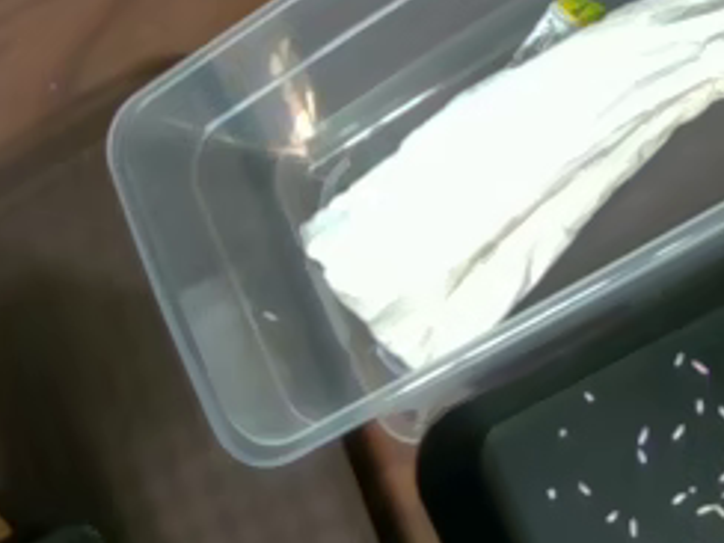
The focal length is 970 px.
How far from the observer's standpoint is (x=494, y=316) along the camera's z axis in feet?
1.165

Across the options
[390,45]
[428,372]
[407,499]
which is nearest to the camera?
[428,372]

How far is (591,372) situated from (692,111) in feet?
0.347

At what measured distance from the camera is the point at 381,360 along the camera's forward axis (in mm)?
371

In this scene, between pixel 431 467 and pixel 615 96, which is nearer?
pixel 615 96

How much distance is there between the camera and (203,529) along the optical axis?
0.432 meters

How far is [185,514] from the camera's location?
0.436 meters

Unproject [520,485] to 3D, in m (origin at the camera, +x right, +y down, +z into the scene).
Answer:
(0.062, 0.083, 0.370)

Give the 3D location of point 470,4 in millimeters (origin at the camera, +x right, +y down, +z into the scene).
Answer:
(40, -97, 349)

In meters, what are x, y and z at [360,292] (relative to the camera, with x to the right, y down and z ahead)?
(0.001, 0.008, 0.363)

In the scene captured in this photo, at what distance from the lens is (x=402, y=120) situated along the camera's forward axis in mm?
379

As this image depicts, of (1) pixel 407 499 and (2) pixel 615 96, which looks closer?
(2) pixel 615 96

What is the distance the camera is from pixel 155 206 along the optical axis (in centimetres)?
33.7

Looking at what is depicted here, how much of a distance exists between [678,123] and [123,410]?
10.75 inches

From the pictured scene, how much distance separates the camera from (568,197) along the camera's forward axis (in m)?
0.337

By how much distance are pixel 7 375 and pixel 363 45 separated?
0.246m

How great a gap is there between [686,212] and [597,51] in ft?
0.225

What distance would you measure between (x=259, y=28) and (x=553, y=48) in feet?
0.321

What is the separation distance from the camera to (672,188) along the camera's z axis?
13.56 inches

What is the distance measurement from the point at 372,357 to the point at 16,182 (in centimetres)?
21.8

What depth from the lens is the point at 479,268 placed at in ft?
1.159

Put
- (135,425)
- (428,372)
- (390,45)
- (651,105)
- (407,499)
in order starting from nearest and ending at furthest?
(428,372) → (651,105) → (390,45) → (407,499) → (135,425)
